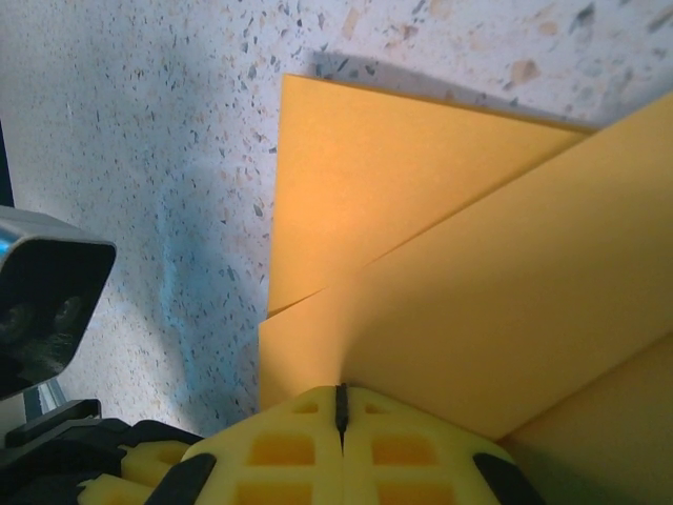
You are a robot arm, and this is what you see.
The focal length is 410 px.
<question>How far apart sideways are the gripper tips and the paper located at x=489, y=318, and in what direction in millimetres?</question>
<answer>Probably 22 millimeters to the right.</answer>
<question>The paper located at x=489, y=318: how far above or below the gripper axis, as the wrist camera sees it in millimetres?</question>
<answer>35 millimeters up in the wrist view.</answer>
